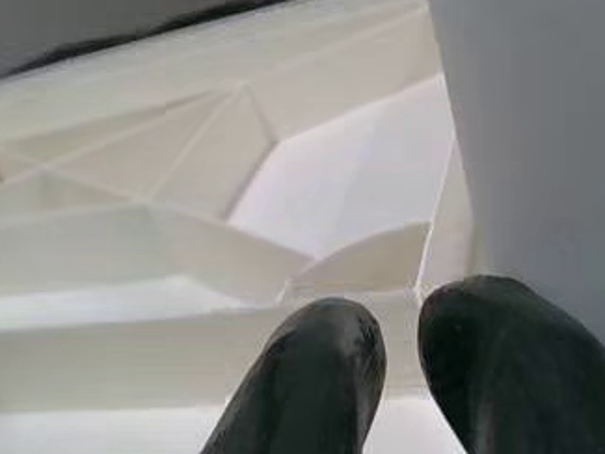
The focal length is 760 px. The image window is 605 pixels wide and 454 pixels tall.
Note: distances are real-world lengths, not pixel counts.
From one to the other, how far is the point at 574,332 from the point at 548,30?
0.032 metres

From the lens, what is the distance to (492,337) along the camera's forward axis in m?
0.079

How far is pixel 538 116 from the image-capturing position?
0.082 metres

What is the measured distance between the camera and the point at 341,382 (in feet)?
0.237

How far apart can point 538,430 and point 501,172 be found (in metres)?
0.036

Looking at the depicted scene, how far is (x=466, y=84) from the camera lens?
0.294 ft

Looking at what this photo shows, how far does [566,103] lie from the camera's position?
8.0cm

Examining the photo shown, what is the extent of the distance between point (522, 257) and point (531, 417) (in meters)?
0.031

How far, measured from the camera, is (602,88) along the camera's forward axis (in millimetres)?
78

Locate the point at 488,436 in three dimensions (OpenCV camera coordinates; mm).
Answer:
(19, 21, 75)

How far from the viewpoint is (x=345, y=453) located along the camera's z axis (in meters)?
0.066

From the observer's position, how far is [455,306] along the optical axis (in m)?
0.089

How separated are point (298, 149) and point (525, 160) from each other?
9.18 inches

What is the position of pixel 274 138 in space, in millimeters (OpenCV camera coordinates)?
(-12, -38, 328)

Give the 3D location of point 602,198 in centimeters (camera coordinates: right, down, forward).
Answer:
(3.4, -0.3, 8.3)

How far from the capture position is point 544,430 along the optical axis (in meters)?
0.065

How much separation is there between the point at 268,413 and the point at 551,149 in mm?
43

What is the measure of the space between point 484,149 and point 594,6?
2.2 cm
